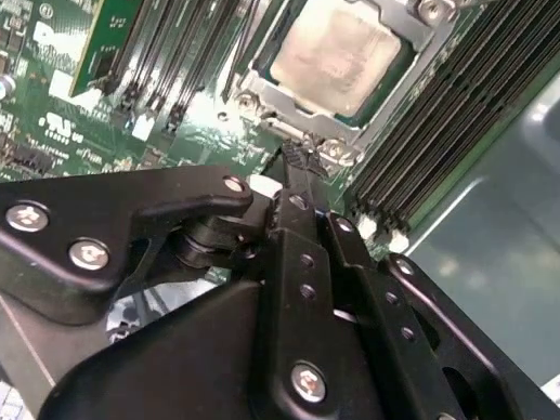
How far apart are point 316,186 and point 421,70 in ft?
0.265

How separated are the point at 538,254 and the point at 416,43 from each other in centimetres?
9.5

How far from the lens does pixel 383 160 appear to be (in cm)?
20.8

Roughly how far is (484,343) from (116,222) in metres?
0.087

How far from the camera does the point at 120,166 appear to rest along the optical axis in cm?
20.6

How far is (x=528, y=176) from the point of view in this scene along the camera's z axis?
18.5 cm

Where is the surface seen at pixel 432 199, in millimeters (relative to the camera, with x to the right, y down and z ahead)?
(78, -5, 222)

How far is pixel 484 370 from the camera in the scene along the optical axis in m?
0.096

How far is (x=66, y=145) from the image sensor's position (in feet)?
0.651

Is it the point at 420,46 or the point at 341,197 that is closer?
the point at 420,46

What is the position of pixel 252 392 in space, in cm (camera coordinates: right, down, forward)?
(-0.4, 2.7, 6.3)

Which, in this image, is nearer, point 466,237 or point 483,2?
point 483,2

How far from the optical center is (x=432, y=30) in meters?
0.173

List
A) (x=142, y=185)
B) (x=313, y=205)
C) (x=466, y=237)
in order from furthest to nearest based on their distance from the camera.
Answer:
(x=466, y=237) > (x=313, y=205) > (x=142, y=185)

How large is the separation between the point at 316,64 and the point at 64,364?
0.148 m

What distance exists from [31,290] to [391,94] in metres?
0.165

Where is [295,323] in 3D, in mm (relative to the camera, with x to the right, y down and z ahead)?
(2, 19, 73)

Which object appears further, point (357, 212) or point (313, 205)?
point (357, 212)

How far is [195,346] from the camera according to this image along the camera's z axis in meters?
0.067

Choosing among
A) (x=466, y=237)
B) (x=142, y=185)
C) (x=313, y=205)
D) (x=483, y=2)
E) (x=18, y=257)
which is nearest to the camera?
(x=18, y=257)

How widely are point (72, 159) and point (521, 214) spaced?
203 mm

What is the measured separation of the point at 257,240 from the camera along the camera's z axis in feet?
0.376

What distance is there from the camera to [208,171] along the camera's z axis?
114 mm
